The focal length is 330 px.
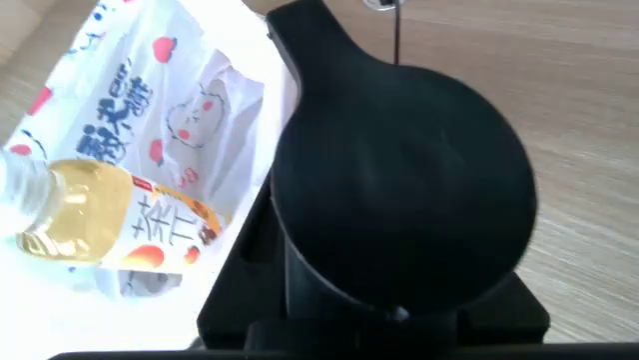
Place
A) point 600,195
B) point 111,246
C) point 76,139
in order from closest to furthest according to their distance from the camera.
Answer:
1. point 111,246
2. point 600,195
3. point 76,139

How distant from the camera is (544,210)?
24.0cm

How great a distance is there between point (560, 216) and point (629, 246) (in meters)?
0.042

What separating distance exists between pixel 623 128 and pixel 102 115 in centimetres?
44.2

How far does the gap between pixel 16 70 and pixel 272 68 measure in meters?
0.531

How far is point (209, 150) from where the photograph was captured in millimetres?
354

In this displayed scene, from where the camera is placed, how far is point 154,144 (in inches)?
13.59

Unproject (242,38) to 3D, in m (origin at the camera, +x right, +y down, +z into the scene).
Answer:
(-0.071, -0.130, 0.303)

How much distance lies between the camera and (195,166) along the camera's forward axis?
34.8cm

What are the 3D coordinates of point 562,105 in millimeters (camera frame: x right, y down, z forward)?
(204, -60, 267)

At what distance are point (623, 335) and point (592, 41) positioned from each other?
238mm

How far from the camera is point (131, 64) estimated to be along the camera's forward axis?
0.313 meters

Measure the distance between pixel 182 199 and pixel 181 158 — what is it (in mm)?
107

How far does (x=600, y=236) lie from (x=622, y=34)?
18.3 centimetres

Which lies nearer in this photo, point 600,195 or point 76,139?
point 600,195

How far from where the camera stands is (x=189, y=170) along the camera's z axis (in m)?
0.344

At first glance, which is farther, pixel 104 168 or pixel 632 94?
pixel 632 94

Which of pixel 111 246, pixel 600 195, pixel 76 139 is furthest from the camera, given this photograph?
pixel 76 139

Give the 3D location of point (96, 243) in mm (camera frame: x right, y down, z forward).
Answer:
(-128, 38, 185)

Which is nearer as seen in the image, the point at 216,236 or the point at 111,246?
the point at 111,246

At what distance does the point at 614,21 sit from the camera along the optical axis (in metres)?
0.283

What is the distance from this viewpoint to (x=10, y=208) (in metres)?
0.152

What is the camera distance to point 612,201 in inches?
9.06
